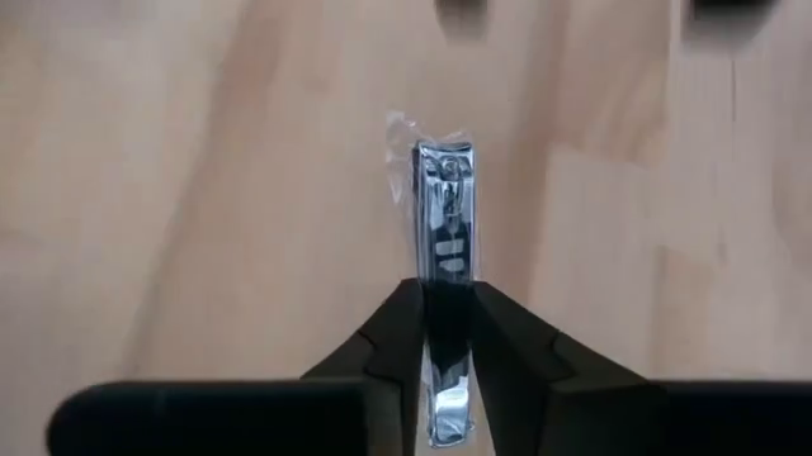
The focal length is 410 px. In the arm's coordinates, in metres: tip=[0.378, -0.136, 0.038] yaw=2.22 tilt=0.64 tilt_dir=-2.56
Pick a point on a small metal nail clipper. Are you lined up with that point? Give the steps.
Small metal nail clipper: pixel (443, 217)
Going straight down, the gripper lands at: (447, 303)
Offset right in the image ≈ -0.002 m
Offset up in the image ≈ 0.018 m
Image right, in the arm's axes = (cos(yaw), sin(yaw)) = (cos(2.22), sin(2.22)) = (-0.605, 0.797)
Image up, in the arm's axes = (-sin(yaw), cos(yaw)) = (-0.797, -0.605)
Move = offset right · image right + offset up · image up = -0.002 · (-0.605, 0.797) + 0.018 · (-0.797, -0.605) = (-0.013, -0.012) m
Goal = tip + move = (0.378, -0.136) + (-0.013, -0.012) = (0.365, -0.148) m
Distance to move = √((-0.013)² + (-0.012)²) = 0.018 m
Lined up (within 0.02 m)? 0.018 < 0.02, so yes
